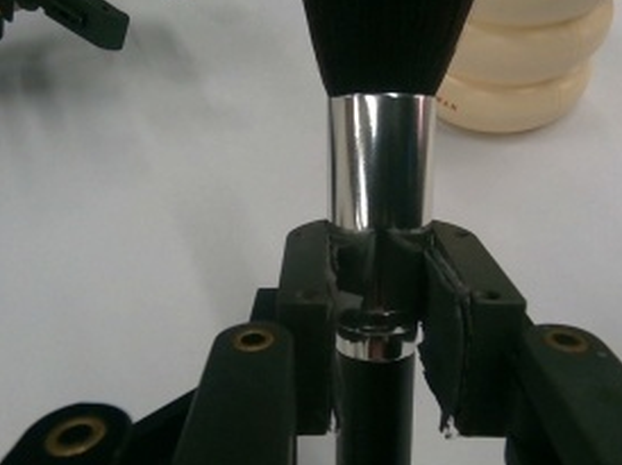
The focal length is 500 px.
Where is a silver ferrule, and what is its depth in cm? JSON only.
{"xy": [382, 123], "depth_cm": 8.9}
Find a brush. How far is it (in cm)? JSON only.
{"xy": [387, 14], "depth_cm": 8.0}
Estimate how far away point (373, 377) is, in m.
0.092
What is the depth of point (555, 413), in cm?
6.0
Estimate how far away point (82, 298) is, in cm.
23.6
